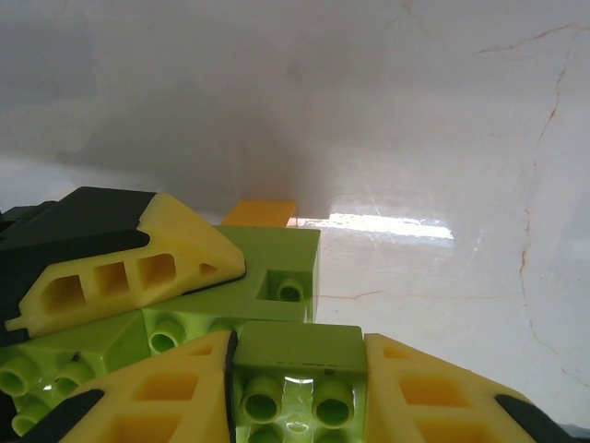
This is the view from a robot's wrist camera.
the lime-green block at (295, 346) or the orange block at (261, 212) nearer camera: The lime-green block
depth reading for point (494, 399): 61 millimeters
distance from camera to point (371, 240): 203 millimeters
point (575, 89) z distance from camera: 157 millimeters
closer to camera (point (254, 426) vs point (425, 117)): Point (254, 426)
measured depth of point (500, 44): 154 millimeters
